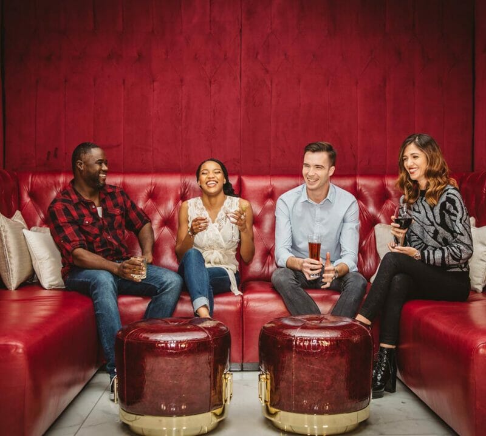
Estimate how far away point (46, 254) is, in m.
2.875
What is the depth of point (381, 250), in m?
3.197
